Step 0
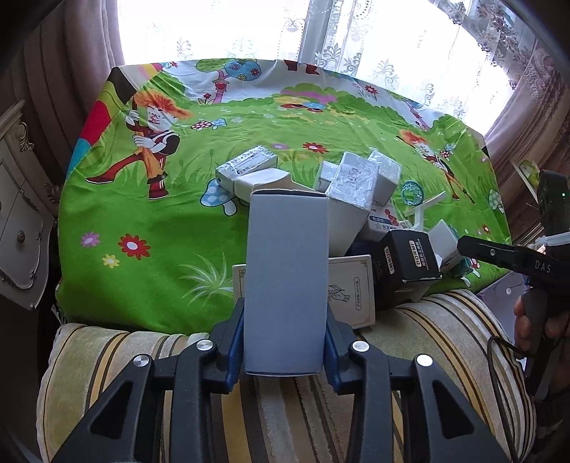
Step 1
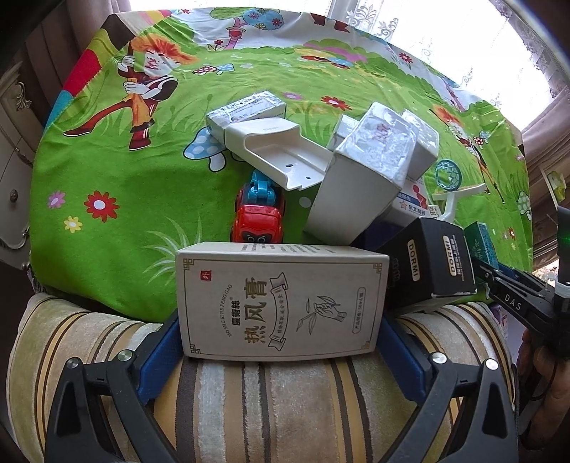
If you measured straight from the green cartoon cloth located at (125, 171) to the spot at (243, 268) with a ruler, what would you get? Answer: About 6.8 inches
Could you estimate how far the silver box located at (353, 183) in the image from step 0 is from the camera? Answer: About 6.0 inches
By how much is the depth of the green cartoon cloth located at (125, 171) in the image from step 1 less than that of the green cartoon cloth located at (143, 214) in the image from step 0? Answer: 2.1 inches
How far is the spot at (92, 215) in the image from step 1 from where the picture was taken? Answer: About 5.2 inches
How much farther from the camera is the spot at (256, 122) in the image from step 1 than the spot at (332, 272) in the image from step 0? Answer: 1.0 inches
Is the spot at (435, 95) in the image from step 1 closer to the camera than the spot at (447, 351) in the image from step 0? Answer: No
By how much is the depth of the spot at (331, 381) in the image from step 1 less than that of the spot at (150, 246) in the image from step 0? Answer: 4.2 inches
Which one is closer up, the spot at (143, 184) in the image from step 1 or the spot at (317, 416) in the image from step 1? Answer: The spot at (317, 416) in the image from step 1
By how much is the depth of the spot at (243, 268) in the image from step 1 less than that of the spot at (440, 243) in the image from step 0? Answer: 4.3 inches
